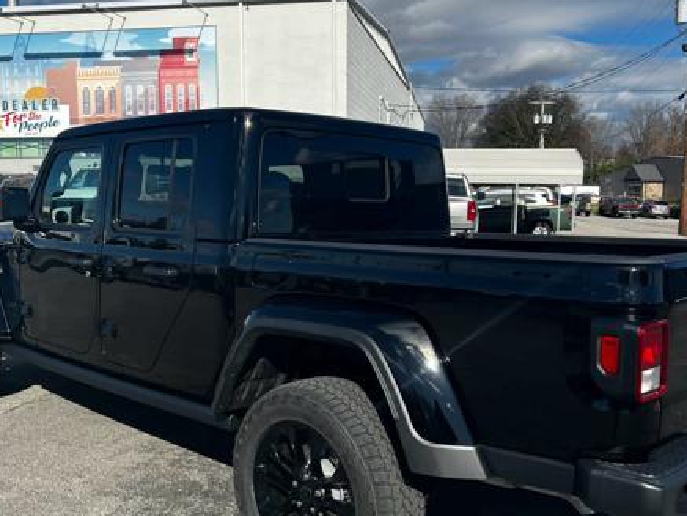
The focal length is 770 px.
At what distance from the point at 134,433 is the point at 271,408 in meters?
2.10

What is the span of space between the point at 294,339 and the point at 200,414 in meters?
0.67

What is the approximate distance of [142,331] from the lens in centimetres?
377

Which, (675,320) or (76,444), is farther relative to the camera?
(76,444)

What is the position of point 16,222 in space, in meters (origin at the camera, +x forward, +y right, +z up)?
(4.68, -1.98, 0.21)

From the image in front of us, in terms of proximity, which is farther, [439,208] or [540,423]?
[439,208]

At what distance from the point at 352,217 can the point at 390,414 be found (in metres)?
1.35

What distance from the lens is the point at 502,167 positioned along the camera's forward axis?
92.4 ft

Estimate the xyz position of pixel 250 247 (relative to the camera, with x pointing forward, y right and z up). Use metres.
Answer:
(3.28, -0.39, 0.04)

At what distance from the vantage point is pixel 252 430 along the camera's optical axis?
3091 millimetres

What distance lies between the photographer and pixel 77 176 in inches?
171

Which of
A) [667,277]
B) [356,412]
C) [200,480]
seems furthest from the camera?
[200,480]

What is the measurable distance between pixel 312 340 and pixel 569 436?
1.08 metres

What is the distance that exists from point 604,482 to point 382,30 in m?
30.6

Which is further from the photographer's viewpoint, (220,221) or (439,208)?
(439,208)

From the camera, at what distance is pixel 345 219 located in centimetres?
396

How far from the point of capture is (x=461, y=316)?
2588 mm

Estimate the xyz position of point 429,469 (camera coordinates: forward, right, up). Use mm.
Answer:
(2617, 296, -724)

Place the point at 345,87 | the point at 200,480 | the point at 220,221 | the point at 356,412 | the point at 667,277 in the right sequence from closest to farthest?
the point at 667,277, the point at 356,412, the point at 220,221, the point at 200,480, the point at 345,87

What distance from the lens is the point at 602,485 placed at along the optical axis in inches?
90.4

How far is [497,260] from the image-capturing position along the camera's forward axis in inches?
99.3

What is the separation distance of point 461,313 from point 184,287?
1449 mm

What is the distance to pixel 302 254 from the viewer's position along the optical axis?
10.1 feet
